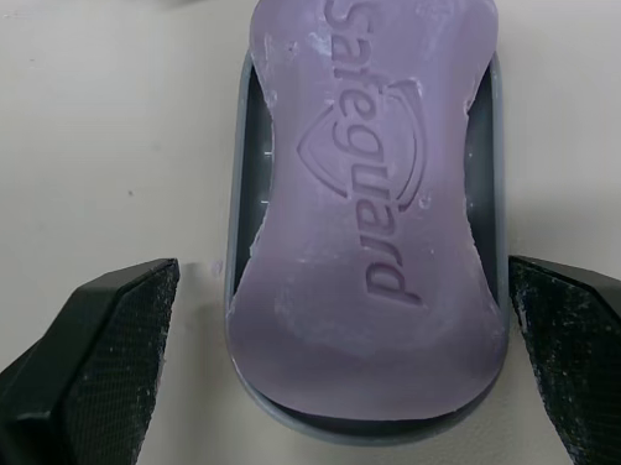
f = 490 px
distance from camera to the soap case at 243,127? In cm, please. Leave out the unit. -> 11.2
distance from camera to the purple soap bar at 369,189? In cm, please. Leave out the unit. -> 7.8
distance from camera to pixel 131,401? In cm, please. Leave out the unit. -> 7.6
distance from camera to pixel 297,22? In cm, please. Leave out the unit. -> 8.7
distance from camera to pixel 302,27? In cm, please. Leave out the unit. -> 8.6
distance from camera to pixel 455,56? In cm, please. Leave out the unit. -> 9.0
